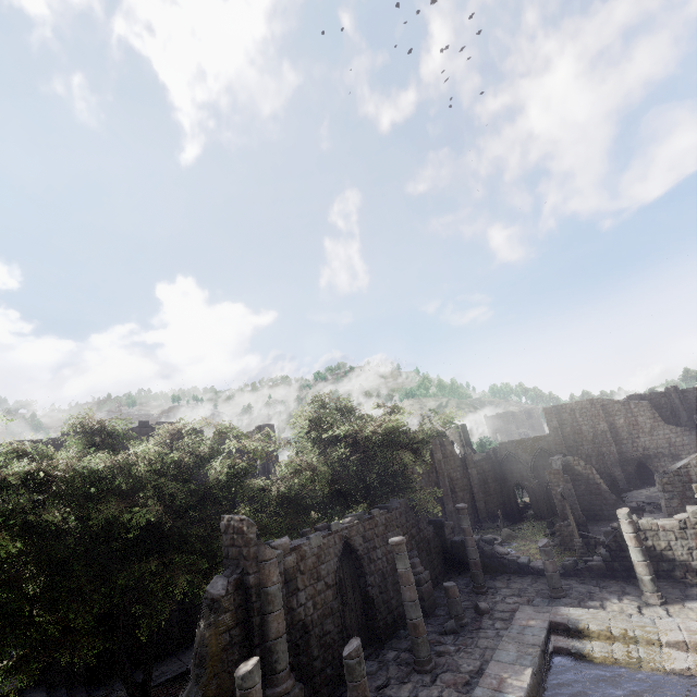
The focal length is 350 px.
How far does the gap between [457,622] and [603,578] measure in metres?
7.87

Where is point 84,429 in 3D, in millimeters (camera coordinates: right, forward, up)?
(-11024, 14547, -3387)

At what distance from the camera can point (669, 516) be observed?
24.0 metres

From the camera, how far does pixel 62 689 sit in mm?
16141

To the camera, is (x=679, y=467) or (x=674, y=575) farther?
(x=679, y=467)

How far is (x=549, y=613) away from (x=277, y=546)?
10938 mm

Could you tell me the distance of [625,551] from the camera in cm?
1619

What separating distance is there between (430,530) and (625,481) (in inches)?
1336

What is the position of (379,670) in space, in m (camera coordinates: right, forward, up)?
(1.08, 12.15, -11.22)

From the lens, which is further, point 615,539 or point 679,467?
point 679,467

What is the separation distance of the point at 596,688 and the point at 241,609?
10480 mm

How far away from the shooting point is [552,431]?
45375 millimetres

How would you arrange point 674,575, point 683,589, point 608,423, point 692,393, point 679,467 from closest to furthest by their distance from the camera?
point 683,589 → point 674,575 → point 679,467 → point 608,423 → point 692,393

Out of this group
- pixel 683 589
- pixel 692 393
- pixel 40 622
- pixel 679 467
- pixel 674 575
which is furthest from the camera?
pixel 692 393

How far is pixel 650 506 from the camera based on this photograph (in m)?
32.7

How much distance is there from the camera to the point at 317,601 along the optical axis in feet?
39.8

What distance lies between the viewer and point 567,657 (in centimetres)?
1168

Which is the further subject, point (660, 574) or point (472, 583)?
point (472, 583)

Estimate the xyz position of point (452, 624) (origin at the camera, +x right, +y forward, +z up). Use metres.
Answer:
(4.15, 13.91, -11.02)

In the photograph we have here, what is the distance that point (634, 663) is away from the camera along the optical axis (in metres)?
10.8

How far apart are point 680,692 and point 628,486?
1537 inches

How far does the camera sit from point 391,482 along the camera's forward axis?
21625 mm

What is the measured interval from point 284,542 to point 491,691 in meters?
7.10
